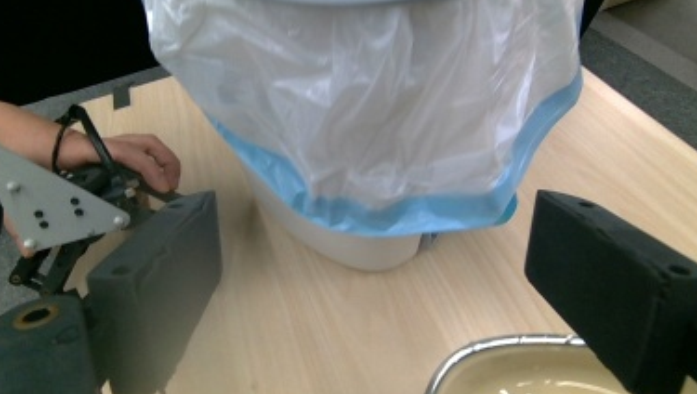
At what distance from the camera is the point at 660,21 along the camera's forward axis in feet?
5.29

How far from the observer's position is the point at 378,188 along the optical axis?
0.21 metres

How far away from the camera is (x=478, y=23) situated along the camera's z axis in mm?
148

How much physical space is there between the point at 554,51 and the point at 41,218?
309 mm

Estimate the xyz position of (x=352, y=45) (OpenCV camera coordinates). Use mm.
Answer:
(1, -56, 149)

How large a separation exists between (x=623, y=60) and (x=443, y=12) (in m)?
1.72

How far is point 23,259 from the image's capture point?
0.955 feet

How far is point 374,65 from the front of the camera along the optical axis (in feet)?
0.49

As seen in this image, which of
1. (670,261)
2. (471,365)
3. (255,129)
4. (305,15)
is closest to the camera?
(670,261)

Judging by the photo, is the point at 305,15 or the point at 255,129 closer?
the point at 305,15

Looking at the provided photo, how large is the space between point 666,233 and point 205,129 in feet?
1.50

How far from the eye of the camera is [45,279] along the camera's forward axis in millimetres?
294

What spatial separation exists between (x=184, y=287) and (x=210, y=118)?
16.2cm

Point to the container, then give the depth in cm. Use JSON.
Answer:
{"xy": [502, 378], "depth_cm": 18.6}

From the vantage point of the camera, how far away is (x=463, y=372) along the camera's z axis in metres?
0.17

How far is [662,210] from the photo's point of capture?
35.8cm

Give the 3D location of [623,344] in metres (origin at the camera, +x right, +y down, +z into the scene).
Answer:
(0.045, 0.024, 0.067)

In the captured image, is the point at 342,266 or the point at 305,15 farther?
the point at 342,266
